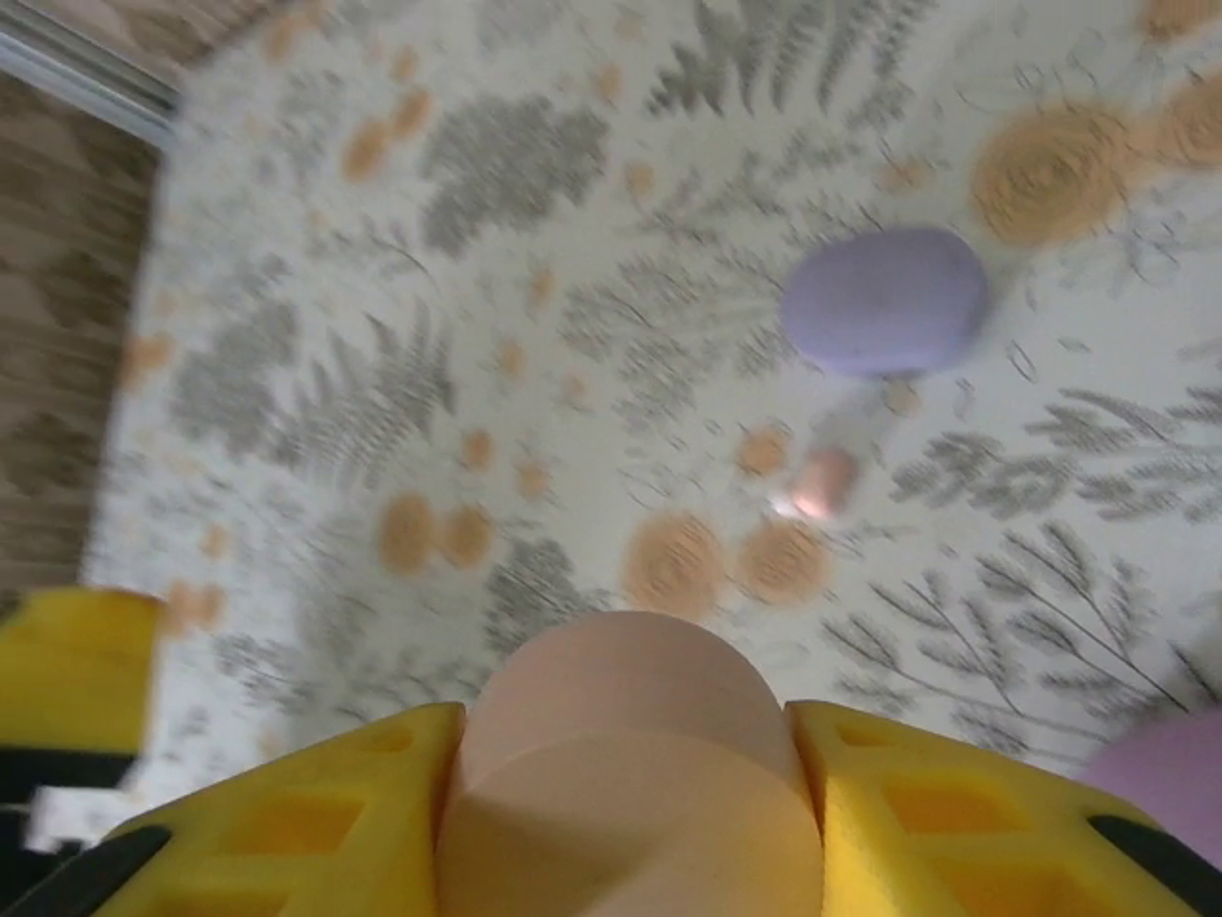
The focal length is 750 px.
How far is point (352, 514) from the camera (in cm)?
38.0
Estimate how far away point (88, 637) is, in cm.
19.3
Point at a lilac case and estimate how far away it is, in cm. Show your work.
Pixel: (884, 300)
Endpoints: (884, 230), (884, 375)
Apparent size = 375 - 230 = 145 px
Actual size: about 4.3 cm
Depth = focal length * actual size / apparent size = 750 * 4.3 / 145 = 22.2 cm
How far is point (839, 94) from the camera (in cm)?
26.6
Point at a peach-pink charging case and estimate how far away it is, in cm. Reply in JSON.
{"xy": [629, 805], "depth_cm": 7.1}
